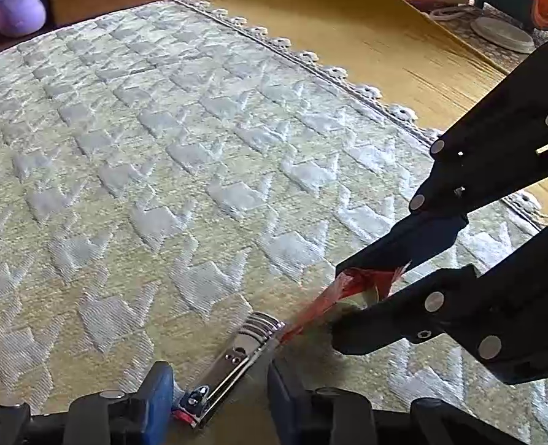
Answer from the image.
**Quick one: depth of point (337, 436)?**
8.1 cm

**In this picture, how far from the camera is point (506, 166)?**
14.7 cm

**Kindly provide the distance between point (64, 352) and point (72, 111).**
19.3 cm

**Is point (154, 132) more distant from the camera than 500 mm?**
No

